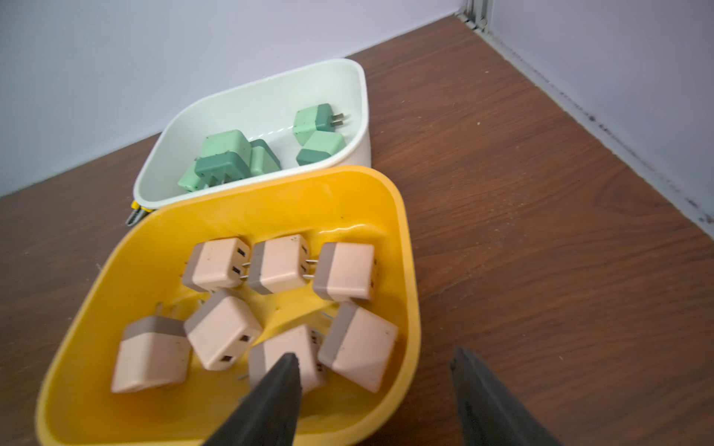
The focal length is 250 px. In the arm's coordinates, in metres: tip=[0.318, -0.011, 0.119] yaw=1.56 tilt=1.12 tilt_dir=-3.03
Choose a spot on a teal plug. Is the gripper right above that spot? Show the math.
Teal plug: pixel (316, 118)
Where the gripper would land: (386, 381)
Gap right in the image ≈ -0.081 m
Gap up in the image ≈ 0.265 m
Image right, in the arm's axes = (cos(yaw), sin(yaw)) = (cos(1.56), sin(1.56)) = (0.011, 1.000)
Image up, in the arm's axes = (-sin(yaw), cos(yaw)) = (-1.000, 0.011)
Move = gap right × image right + gap up × image up = -0.081 × (0.011, 1.000) + 0.265 × (-1.000, 0.011) = (-0.266, -0.078) m
Goal = tip + move = (0.318, -0.011) + (-0.266, -0.078) = (0.052, -0.089) m
Distance to move = √((-0.266)² + (-0.078)²) = 0.277 m
Lined up (within 0.02 m)? 0.277 ≥ 0.02, so no
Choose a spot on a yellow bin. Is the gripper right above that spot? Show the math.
Yellow bin: pixel (340, 203)
Where the gripper would land: (386, 381)
Gap right in the image ≈ -0.038 m
Gap up in the image ≈ 0.129 m
Image right, in the arm's axes = (cos(yaw), sin(yaw)) = (cos(1.56), sin(1.56)) = (0.011, 1.000)
Image up, in the arm's axes = (-sin(yaw), cos(yaw)) = (-1.000, 0.011)
Move = gap right × image right + gap up × image up = -0.038 × (0.011, 1.000) + 0.129 × (-1.000, 0.011) = (-0.129, -0.037) m
Goal = tip + move = (0.318, -0.011) + (-0.129, -0.037) = (0.189, -0.048) m
Distance to move = √((-0.129)² + (-0.037)²) = 0.134 m
Lined up (within 0.02 m)? 0.134 ≥ 0.02, so no
